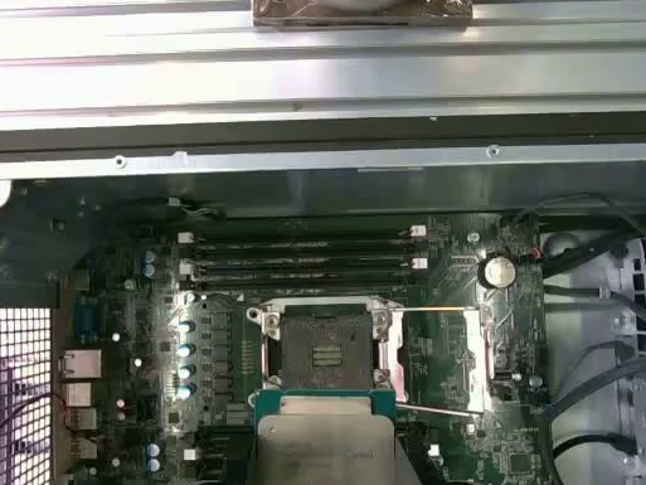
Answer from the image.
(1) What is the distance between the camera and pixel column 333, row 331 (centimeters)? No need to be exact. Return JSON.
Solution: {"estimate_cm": 32}
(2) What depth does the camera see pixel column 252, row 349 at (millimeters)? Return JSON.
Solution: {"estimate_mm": 321}
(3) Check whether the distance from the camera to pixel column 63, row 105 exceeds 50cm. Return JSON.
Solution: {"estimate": false}
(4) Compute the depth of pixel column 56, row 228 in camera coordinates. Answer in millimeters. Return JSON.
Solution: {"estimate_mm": 242}
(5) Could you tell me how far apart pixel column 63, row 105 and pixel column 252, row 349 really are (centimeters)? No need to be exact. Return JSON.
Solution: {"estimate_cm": 23}
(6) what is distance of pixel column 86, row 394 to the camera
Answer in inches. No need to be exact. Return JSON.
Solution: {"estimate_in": 11}
